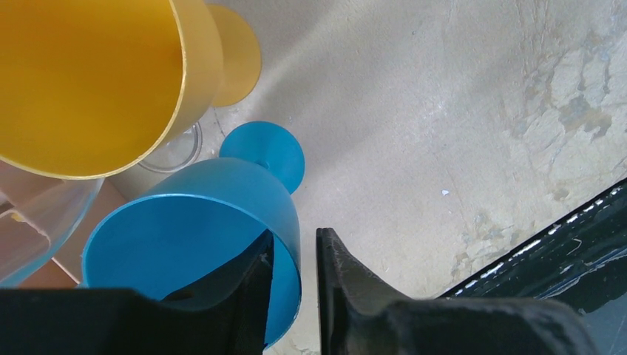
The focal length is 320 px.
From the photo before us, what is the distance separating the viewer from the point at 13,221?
0.12 m

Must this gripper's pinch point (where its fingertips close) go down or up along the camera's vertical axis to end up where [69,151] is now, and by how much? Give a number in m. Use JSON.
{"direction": "up", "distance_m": 0.036}

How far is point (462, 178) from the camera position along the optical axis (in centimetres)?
28.5

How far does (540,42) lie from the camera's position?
24.4 centimetres

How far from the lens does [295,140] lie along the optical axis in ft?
0.89

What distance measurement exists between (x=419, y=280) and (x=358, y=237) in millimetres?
84

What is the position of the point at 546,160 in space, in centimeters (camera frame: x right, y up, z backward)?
(20.3, 1.7, -27.9)

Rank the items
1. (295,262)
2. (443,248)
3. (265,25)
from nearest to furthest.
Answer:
(295,262) < (265,25) < (443,248)

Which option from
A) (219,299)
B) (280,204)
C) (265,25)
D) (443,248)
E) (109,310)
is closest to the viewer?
(109,310)

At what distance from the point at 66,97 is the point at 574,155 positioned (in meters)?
0.36

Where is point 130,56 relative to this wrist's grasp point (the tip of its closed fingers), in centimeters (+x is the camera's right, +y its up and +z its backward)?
(-9.5, 9.3, -2.4)

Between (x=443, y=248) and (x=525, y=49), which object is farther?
(x=443, y=248)

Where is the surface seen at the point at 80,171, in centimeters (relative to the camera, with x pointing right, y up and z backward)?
(-8.3, 0.3, -11.0)

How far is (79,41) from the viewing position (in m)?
0.14

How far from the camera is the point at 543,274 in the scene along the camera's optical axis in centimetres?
31.9

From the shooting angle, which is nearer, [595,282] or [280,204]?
[280,204]

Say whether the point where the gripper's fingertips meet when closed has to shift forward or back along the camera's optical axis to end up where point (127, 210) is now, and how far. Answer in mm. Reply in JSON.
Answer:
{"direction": "back", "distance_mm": 21}

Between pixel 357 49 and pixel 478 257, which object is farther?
pixel 478 257

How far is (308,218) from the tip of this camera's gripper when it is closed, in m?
0.15

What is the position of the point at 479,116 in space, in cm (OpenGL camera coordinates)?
(13.5, 5.4, -26.5)

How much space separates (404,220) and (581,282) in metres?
0.20

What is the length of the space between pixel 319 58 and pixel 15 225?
0.21m

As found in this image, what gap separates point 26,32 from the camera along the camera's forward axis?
12.2 centimetres

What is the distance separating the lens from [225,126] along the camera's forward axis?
268 mm

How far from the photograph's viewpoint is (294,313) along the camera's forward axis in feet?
0.42

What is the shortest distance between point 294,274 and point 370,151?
0.546 feet

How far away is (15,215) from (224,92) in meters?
0.17
